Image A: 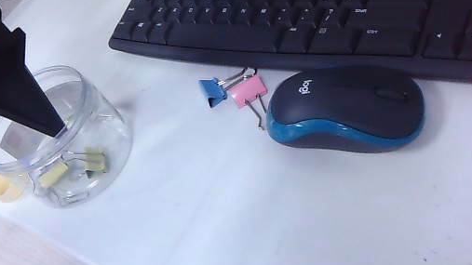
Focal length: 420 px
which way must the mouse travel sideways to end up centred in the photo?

Left.

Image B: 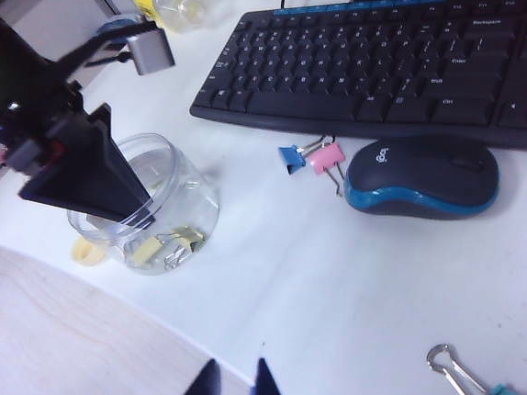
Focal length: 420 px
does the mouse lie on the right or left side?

Right.

